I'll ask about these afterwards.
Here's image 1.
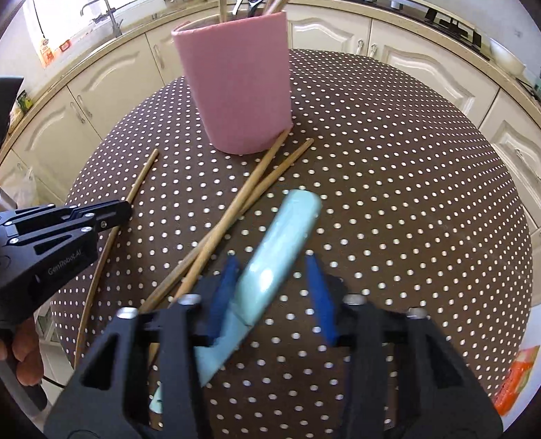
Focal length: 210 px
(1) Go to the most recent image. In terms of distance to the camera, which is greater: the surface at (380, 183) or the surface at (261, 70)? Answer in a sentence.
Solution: Ranking the surface at (380, 183) and the surface at (261, 70) by depth, the farther comes out as the surface at (380, 183).
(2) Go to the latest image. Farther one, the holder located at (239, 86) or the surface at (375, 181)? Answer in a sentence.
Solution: Between the holder located at (239, 86) and the surface at (375, 181), the more distant from the lens is the surface at (375, 181).
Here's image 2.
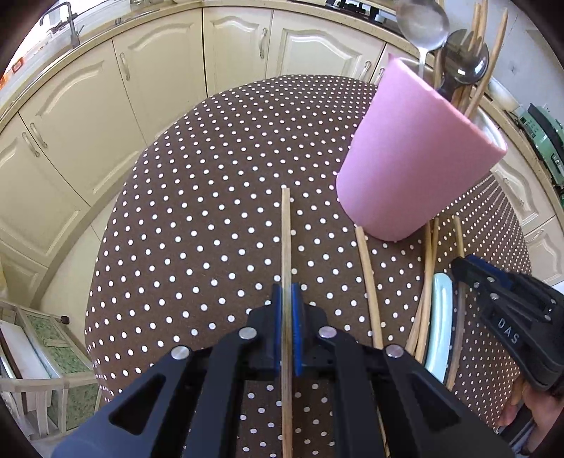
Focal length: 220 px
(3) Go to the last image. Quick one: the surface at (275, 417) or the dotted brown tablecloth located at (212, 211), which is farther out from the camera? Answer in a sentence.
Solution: Of the dotted brown tablecloth located at (212, 211) and the surface at (275, 417), the camera is farther from the dotted brown tablecloth located at (212, 211).
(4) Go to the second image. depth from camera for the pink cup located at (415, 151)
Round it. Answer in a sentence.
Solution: The z-distance from the camera to the pink cup located at (415, 151) is 9 cm.
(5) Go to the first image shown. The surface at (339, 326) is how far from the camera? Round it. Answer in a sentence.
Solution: In camera coordinates, the surface at (339, 326) has a depth of 7 cm.
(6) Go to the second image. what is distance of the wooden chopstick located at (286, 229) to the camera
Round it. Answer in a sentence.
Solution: Seen from the camera, the wooden chopstick located at (286, 229) lies at a depth of 15 cm.
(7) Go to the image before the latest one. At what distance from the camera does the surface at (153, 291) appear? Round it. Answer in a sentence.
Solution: The camera sees the surface at (153, 291) at a depth of 14 cm.
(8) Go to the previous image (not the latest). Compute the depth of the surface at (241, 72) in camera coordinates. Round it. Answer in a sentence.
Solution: The z-distance from the camera to the surface at (241, 72) is 12 cm.
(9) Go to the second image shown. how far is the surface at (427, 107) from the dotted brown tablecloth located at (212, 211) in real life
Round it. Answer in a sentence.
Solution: The segment joining the dotted brown tablecloth located at (212, 211) and the surface at (427, 107) has a length of 15 cm.
